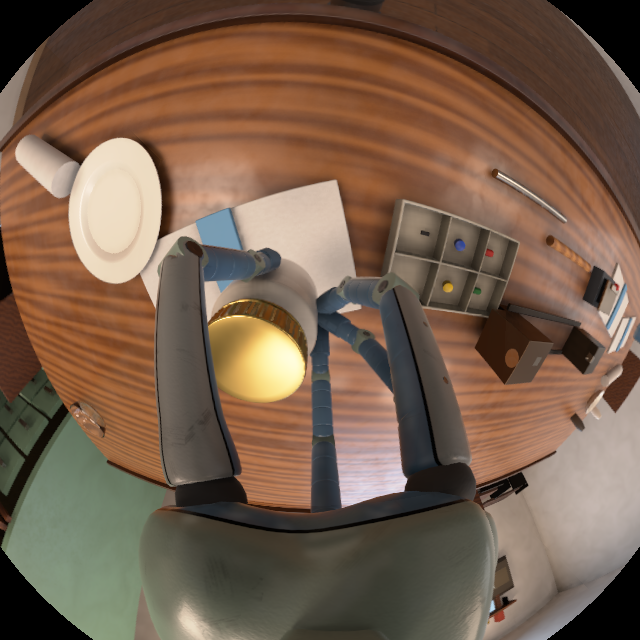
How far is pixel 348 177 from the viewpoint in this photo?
257mm

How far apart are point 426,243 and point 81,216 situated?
56.8 centimetres

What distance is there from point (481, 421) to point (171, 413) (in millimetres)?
755

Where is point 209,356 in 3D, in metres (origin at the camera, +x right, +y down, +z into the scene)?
(-0.026, 0.009, 0.051)

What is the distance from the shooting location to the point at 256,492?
70.6cm

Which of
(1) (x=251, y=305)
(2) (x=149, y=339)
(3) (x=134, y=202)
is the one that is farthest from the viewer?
(2) (x=149, y=339)

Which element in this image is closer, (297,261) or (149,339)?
(297,261)

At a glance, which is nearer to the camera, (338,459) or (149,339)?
(149,339)

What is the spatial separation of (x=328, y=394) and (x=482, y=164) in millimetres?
372

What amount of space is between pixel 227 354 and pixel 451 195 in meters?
0.336

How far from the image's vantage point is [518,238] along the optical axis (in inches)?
11.32

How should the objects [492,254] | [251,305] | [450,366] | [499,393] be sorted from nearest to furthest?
[251,305] < [492,254] < [450,366] < [499,393]

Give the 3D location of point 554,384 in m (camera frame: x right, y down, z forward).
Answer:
(0.802, 0.221, 0.501)

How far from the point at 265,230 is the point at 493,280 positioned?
36.8 centimetres

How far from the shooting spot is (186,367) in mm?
43

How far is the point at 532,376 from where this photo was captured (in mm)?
267

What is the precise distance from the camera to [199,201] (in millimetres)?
261

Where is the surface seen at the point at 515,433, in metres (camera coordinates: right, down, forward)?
(0.762, 0.442, 0.622)

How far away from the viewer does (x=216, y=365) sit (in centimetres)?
11.7

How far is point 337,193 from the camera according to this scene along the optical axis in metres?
0.257

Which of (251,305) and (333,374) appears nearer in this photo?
(251,305)

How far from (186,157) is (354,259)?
27.6cm

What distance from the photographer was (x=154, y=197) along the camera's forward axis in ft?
0.773
